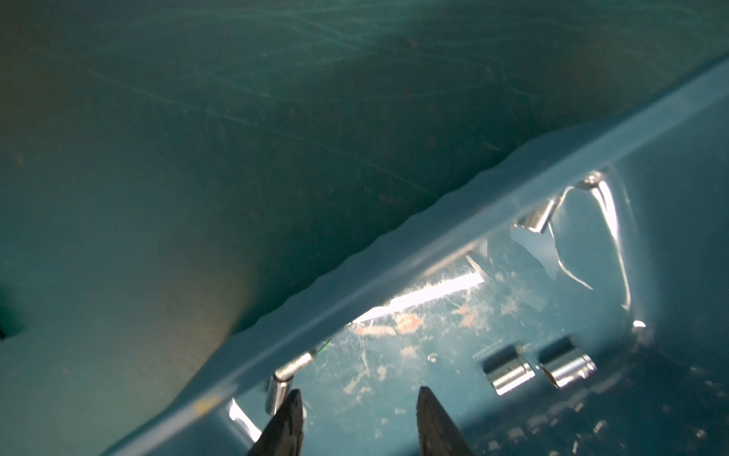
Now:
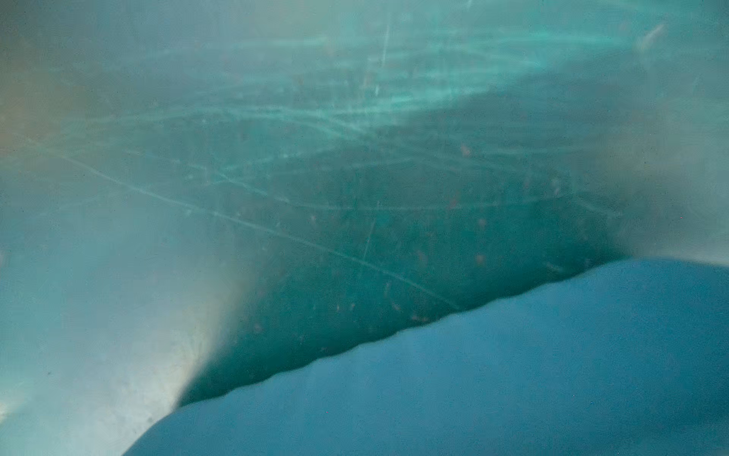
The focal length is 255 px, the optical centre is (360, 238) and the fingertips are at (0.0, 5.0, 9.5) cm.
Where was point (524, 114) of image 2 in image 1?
[460, 9]
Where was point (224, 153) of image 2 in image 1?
[211, 53]
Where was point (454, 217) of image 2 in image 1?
[409, 105]
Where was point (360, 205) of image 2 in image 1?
[331, 98]
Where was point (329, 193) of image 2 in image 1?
[304, 88]
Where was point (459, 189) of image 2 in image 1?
[411, 79]
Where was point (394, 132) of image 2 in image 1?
[354, 28]
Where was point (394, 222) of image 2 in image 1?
[360, 112]
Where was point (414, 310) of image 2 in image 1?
[382, 193]
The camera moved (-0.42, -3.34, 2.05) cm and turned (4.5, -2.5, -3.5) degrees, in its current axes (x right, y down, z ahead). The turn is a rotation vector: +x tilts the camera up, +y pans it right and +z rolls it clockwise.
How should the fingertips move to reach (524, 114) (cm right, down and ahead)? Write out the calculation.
Match in image 1: (460, 9)
Lens distortion: small, but non-square pixels can throw off triangulation
Estimated depth ~ 7.7 cm
Right of the camera ~ 4.9 cm
Down from the camera ~ -3.5 cm
From the fingertips = (right, down, depth) - fingertips = (4.9, -3.5, 7.7) - (0.0, 5.0, 9.5) = (4.9, -8.5, -1.8) cm
Between the fingers? no
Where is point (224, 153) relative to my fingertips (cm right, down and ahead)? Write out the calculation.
Match in image 1: (211, 53)
Lens distortion: small, but non-square pixels can throw off triangulation
Estimated depth ~ 7.8 cm
Right of the camera ~ -4.2 cm
Down from the camera ~ -2.4 cm
From the fingertips = (right, down, depth) - fingertips = (-4.2, -2.4, 7.8) - (0.0, 5.0, 9.5) = (-4.2, -7.4, -1.7) cm
Between the fingers? no
